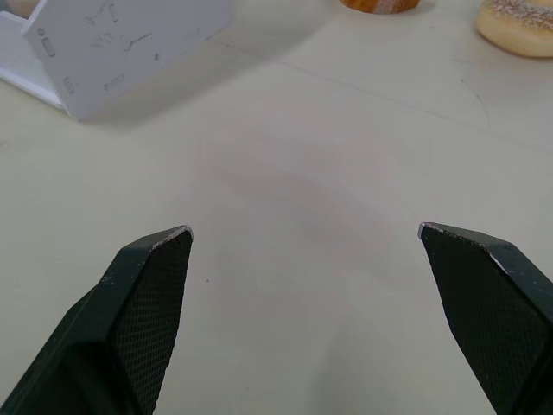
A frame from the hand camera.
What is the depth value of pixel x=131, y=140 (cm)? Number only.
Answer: 23.7
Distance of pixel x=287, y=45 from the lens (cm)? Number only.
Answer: 31.5
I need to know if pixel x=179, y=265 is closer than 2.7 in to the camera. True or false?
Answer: false
